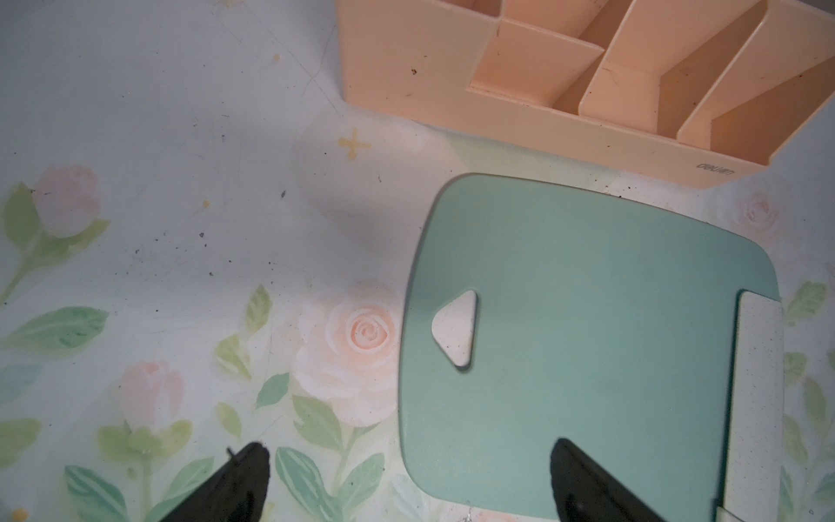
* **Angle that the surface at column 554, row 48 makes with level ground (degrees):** 88
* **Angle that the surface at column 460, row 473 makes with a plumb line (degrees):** 89
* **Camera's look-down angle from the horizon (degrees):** 79
